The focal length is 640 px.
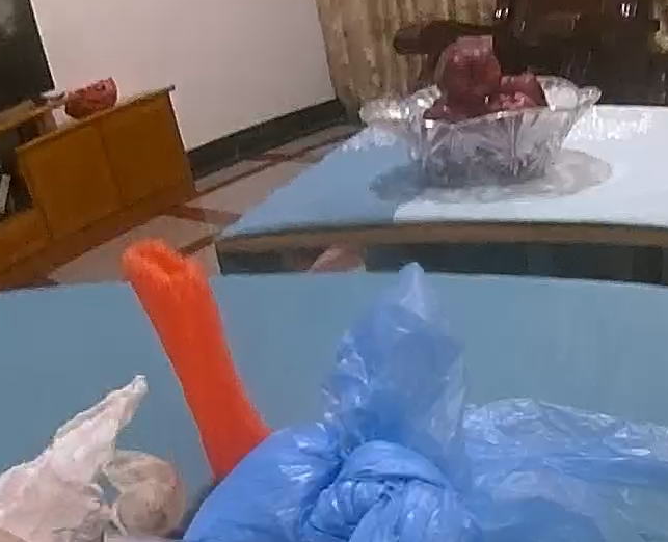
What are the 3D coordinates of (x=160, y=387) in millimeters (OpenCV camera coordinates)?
(-117, 74, 414)

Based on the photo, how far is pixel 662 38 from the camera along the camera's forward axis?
7.454 feet

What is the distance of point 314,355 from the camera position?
15.88 inches

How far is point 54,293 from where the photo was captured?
0.669 meters

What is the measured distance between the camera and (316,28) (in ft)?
12.718

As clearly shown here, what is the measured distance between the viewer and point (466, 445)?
4.91 inches

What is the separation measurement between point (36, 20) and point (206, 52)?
98.7 centimetres

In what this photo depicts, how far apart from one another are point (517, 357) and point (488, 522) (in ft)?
0.846

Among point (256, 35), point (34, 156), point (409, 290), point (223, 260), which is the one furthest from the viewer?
point (256, 35)

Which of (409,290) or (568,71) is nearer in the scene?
(409,290)

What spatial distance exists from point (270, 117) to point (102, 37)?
3.800 feet

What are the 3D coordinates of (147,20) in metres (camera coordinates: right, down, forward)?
(-0.981, -1.372, 3.125)

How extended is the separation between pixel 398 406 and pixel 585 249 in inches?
17.40

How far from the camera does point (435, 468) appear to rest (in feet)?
0.381

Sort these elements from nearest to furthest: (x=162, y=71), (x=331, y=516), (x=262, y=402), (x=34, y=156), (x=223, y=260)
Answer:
(x=331, y=516) → (x=262, y=402) → (x=223, y=260) → (x=34, y=156) → (x=162, y=71)

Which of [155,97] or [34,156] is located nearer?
[34,156]

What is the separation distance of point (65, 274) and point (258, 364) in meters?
2.387

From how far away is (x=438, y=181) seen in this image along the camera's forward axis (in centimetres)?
68.7

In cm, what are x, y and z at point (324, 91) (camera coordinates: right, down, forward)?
(-7.2, -116.1, 401.1)

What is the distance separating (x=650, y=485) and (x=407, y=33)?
2.503 metres

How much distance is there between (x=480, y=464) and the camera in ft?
0.390

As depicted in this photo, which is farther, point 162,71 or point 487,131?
point 162,71

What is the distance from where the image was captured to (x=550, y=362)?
0.341m
